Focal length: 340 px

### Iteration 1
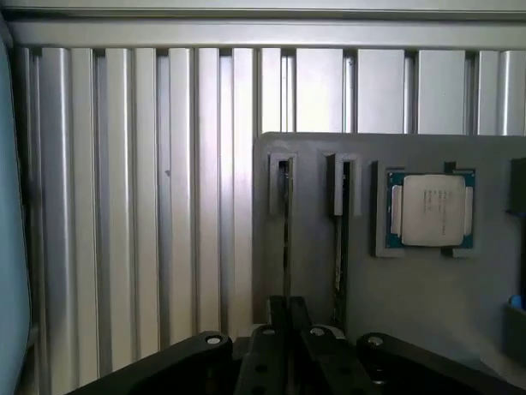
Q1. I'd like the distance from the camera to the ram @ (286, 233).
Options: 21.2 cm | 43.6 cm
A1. 21.2 cm


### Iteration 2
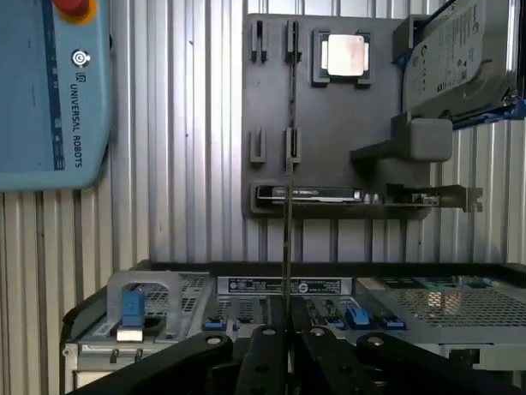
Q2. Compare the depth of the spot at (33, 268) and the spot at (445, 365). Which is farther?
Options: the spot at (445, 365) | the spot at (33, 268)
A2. the spot at (33, 268)

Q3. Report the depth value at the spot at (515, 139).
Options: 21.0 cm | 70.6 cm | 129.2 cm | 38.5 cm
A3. 38.5 cm

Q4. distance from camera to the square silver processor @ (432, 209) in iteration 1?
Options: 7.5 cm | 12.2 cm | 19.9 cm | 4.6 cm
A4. 19.9 cm

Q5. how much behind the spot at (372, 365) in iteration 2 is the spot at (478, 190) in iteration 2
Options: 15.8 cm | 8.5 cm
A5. 15.8 cm

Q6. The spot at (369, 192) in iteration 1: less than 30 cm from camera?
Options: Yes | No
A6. Yes

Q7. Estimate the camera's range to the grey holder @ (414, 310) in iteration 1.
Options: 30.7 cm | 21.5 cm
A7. 21.5 cm

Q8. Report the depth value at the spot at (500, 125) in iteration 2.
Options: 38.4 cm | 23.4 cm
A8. 38.4 cm

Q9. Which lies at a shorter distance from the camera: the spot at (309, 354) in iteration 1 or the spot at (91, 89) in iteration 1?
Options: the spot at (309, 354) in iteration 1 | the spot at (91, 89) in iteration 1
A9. the spot at (309, 354) in iteration 1

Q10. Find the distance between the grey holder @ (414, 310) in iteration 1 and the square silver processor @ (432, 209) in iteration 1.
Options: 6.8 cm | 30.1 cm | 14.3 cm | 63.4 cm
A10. 6.8 cm

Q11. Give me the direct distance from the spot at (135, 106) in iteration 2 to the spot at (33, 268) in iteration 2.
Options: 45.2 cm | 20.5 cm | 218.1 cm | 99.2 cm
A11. 20.5 cm

